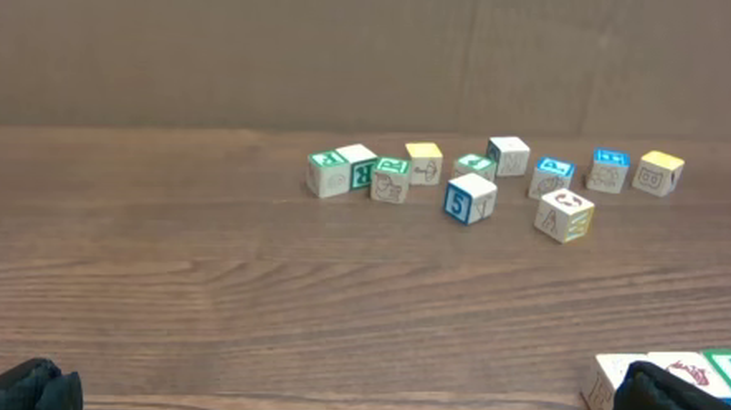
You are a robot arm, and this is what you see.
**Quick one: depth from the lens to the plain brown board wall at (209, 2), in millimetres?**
561 millimetres

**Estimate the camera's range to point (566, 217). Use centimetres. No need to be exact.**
44 centimetres

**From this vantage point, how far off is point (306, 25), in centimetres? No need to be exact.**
58 centimetres

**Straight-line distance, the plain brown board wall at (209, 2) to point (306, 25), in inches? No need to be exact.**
4 inches

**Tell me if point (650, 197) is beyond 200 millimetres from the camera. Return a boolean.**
true

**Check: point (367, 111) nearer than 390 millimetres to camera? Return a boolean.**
false

